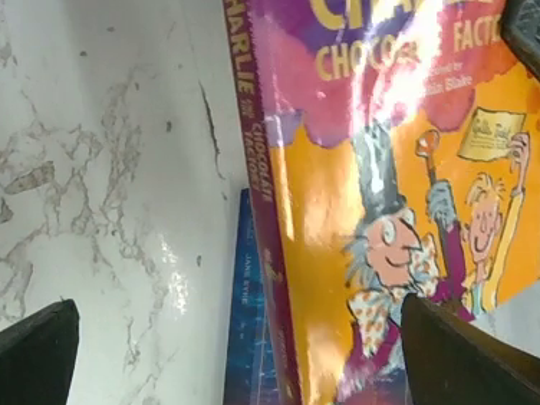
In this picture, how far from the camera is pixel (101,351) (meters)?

0.28 meters

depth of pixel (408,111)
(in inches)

7 inches

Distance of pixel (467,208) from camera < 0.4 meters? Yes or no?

yes

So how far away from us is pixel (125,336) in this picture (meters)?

0.29 meters

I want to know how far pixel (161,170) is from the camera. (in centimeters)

31 centimeters

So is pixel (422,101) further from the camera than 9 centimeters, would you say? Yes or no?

yes

